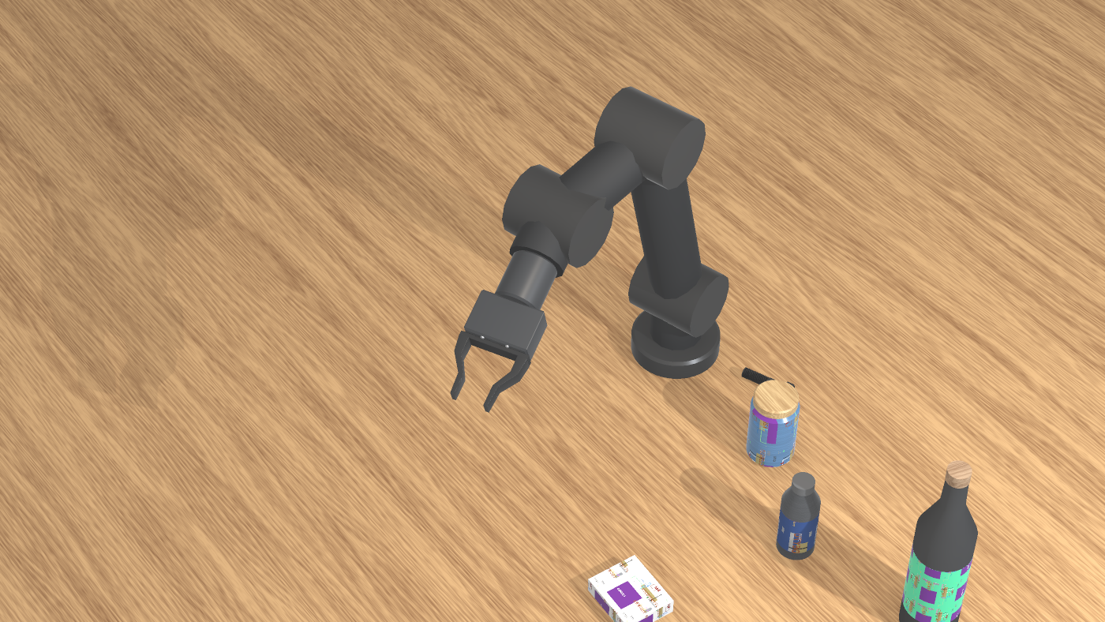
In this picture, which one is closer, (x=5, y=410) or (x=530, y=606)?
(x=530, y=606)

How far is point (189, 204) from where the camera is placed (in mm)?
3416

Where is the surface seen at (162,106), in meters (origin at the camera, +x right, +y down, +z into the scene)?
(-0.633, -0.331, 3.579)

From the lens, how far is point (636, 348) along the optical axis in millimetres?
3167

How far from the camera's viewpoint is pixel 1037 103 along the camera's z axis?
3.593 meters

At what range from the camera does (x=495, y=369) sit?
3.176 metres

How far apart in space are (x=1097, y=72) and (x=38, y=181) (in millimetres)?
1728

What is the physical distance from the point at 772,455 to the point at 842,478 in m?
0.104

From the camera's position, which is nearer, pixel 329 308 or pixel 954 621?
pixel 954 621

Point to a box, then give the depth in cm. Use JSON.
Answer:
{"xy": [630, 593], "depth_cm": 286.7}

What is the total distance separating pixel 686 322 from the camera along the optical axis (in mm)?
3073

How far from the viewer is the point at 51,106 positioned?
3579 millimetres

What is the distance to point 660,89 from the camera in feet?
11.857

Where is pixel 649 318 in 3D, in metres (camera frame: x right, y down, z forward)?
(0.140, 0.011, 3.200)

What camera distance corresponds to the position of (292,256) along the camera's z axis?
3337mm

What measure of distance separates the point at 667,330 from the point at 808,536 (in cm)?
39.3

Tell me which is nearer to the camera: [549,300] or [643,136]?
[643,136]

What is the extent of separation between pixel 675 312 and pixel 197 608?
0.768 metres
